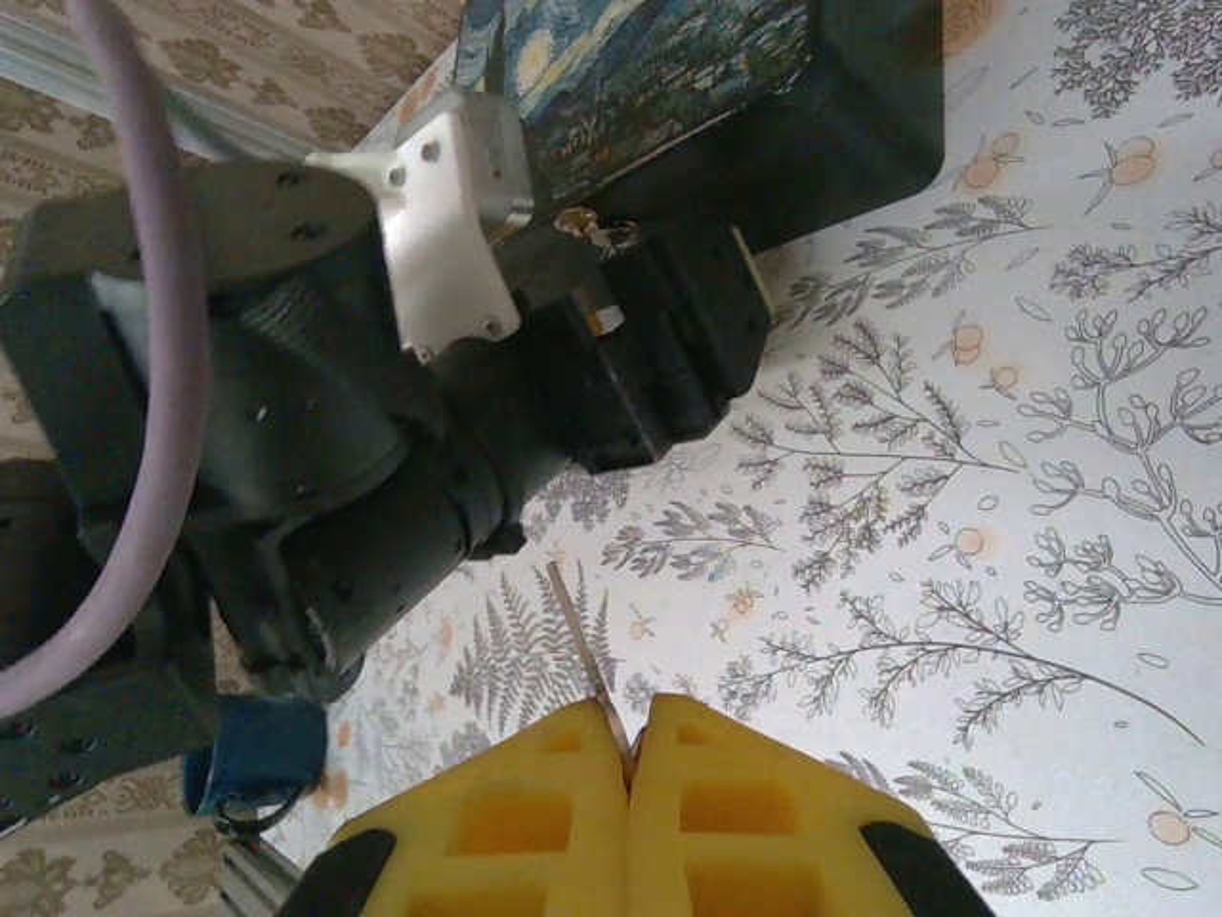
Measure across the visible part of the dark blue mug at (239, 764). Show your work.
True size ≈ 11.3 cm
Opposite edges: (184, 761), (321, 769)
Apparent size = √((321 - 184)² + (769 - 761)²) = 137 px
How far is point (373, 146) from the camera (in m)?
0.78
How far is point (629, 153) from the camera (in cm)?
27.6
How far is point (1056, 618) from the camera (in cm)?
21.9
